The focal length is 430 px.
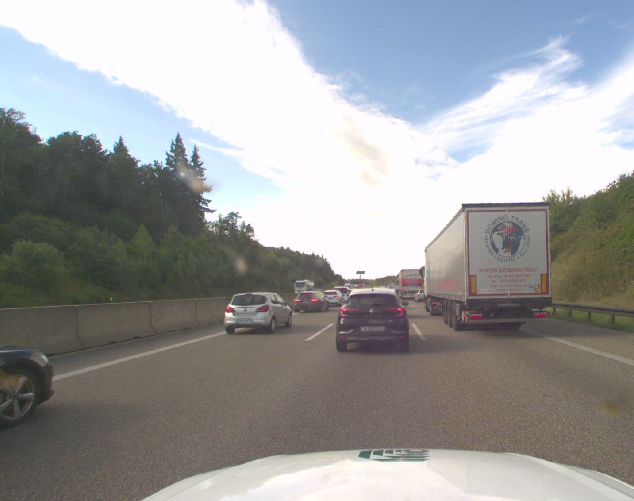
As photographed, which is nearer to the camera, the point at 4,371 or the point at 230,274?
the point at 4,371

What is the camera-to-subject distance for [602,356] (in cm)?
819

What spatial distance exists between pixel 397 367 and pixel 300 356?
2745 mm

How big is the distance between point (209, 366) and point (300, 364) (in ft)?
6.09

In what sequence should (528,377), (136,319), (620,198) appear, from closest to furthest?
(528,377)
(136,319)
(620,198)

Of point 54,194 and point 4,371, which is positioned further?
point 54,194

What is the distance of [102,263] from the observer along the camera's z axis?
5000 centimetres

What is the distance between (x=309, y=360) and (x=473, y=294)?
5.56 m

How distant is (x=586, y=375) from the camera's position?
21.2 ft

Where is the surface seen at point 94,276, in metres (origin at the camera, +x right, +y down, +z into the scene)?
(-23.42, 3.03, 50.92)

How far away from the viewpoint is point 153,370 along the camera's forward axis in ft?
29.6

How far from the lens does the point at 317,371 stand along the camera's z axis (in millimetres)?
7974

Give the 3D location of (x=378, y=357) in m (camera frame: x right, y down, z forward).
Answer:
(1.38, 2.35, 9.32)

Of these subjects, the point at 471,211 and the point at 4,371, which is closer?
the point at 4,371

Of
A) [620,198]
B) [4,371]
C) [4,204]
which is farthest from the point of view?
[4,204]

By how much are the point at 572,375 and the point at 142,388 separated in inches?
279

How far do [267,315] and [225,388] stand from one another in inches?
332

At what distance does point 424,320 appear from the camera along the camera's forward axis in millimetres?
19638

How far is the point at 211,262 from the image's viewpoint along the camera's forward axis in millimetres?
80491

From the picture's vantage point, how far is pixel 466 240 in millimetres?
12122

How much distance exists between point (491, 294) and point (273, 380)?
7.42m

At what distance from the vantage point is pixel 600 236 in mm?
32580

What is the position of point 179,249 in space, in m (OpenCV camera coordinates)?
(-22.36, 0.16, 77.32)
